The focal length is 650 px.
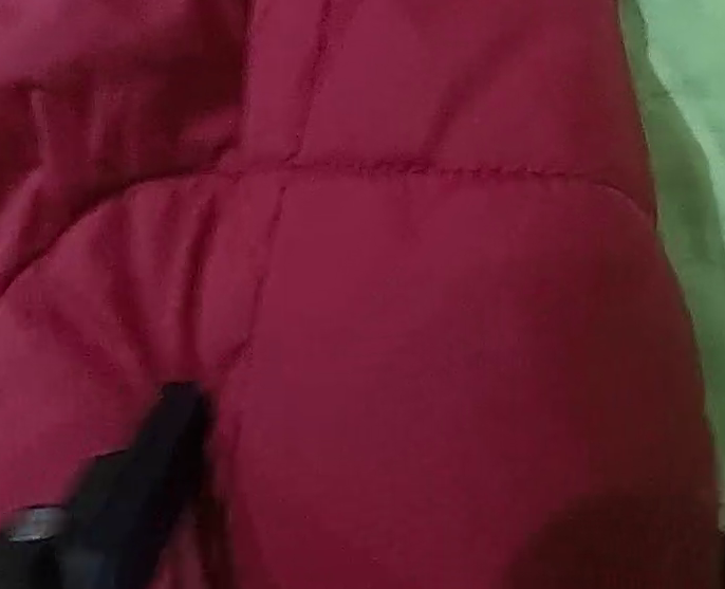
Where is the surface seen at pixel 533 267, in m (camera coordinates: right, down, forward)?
(0.021, -0.003, 0.077)

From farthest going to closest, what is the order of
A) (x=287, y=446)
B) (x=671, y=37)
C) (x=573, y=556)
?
(x=671, y=37) > (x=287, y=446) > (x=573, y=556)

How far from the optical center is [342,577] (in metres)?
0.08

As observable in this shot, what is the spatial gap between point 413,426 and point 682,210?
0.07 meters

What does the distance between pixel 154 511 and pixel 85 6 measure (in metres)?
0.09

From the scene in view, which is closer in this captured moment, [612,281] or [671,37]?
[612,281]

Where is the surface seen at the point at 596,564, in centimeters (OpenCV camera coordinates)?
(2.5, 3.0, 6.5)

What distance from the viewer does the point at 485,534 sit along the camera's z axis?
2.73 inches

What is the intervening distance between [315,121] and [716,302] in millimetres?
78

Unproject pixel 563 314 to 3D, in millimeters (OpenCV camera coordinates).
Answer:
(24, 3, 75)

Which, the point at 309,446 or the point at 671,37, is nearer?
the point at 309,446

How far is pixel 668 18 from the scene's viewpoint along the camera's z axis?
4.78 inches

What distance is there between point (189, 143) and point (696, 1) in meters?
0.11

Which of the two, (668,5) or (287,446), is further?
(668,5)

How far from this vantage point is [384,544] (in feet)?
0.25

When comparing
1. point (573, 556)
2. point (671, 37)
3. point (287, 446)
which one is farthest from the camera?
point (671, 37)

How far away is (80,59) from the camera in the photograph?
11.3 centimetres

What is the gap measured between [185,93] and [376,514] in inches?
3.37

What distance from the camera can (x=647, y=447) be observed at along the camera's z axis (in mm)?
70

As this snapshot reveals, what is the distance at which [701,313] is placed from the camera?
0.11 meters

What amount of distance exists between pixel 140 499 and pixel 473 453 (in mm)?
42

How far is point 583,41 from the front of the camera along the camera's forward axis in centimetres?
9.0

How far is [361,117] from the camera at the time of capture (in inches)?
3.99
